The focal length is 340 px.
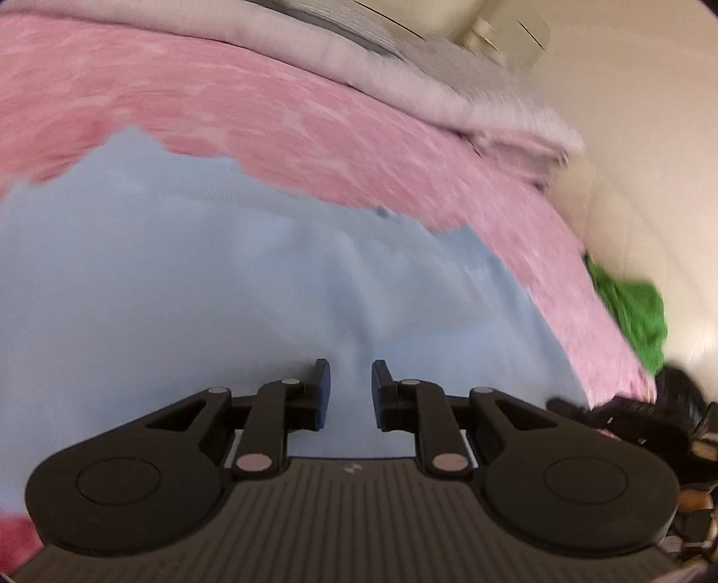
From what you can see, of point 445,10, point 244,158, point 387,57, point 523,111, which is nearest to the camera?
point 244,158

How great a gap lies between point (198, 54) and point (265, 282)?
527 mm

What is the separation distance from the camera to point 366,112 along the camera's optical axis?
60.2cm

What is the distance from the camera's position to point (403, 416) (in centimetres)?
10.0

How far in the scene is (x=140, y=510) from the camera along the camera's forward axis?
40 mm

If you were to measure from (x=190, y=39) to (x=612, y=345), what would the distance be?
1042mm

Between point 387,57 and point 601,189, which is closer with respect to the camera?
point 387,57

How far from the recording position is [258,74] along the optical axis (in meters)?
0.484

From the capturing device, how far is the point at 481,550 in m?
0.037

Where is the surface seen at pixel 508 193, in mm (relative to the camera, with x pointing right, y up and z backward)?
(406, 249, -784)

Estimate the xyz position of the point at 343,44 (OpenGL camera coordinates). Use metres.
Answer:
(-0.021, 0.543, -0.600)

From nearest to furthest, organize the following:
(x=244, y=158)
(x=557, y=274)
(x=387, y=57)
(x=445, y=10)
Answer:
(x=244, y=158)
(x=557, y=274)
(x=387, y=57)
(x=445, y=10)

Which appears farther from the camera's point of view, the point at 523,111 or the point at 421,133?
the point at 523,111

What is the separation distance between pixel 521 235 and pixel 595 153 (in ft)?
3.269

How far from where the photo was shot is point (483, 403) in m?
0.086

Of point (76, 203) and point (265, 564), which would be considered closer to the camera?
point (265, 564)

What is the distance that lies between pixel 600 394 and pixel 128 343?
522mm

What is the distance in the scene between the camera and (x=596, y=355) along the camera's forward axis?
43.3 cm

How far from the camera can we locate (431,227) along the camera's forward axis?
41.1 cm

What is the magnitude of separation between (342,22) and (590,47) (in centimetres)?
143.2

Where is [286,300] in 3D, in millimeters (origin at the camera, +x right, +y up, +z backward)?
(-37, -7, -187)

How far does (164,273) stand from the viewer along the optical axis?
0.161m

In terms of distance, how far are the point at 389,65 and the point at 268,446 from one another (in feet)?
2.730
